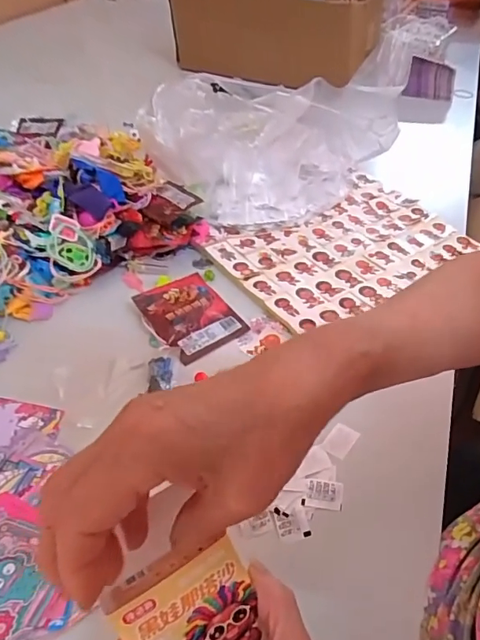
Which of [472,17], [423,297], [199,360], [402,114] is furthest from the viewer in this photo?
[472,17]

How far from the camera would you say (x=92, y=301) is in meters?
0.54

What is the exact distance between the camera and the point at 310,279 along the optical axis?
1.740 ft

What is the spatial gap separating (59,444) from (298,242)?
34.6 centimetres

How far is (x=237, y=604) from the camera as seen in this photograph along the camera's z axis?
0.25 m

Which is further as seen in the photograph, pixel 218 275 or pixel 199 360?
pixel 218 275

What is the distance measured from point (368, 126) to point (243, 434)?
562 millimetres

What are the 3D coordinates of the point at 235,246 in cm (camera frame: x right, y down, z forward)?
(0.4, -8.4, 58.1)

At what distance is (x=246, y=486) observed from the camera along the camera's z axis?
0.610ft

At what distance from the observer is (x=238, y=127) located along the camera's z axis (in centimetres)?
54.8

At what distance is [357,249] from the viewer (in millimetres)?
565

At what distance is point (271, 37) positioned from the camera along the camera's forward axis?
0.97m

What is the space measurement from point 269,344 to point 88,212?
26.1cm

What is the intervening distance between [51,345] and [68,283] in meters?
0.08

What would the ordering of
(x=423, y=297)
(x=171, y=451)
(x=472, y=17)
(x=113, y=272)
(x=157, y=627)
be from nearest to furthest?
(x=171, y=451) < (x=157, y=627) < (x=423, y=297) < (x=113, y=272) < (x=472, y=17)

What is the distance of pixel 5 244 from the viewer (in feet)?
1.75

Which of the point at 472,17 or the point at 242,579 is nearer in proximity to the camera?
the point at 242,579

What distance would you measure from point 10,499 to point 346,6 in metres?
0.93

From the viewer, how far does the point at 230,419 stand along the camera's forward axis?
189mm

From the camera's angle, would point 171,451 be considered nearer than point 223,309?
Yes

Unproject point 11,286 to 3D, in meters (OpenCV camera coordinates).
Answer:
(-0.214, -0.027, 0.518)

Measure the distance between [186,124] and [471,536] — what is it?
51.1 cm

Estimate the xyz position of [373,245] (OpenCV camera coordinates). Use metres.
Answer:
(0.174, -0.092, 0.570)
